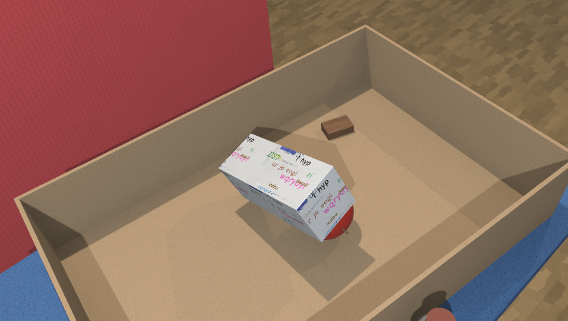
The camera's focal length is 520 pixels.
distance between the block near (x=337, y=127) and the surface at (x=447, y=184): 199 mm.
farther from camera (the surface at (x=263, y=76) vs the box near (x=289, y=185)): The surface at (x=263, y=76).
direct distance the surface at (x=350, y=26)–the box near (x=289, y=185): 1950 mm.
